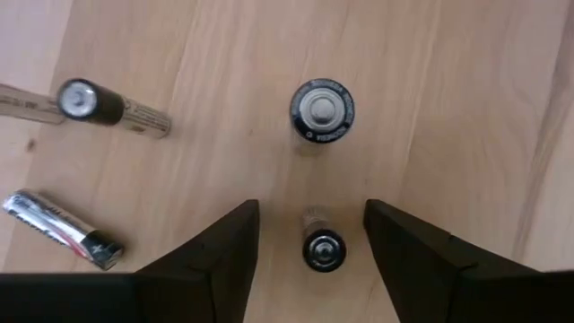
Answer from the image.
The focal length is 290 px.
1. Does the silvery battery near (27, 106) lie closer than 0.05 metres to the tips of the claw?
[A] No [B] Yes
A
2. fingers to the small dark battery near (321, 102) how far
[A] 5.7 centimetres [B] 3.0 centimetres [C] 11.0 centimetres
A
